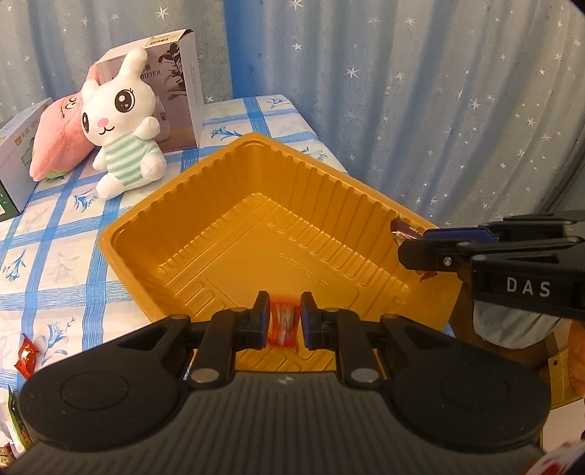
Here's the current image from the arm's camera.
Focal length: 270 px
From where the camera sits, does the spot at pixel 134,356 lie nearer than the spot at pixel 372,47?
yep

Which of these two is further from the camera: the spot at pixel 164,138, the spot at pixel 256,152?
the spot at pixel 164,138

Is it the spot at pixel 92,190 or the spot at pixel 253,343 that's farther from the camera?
the spot at pixel 92,190

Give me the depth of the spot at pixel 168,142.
393 millimetres

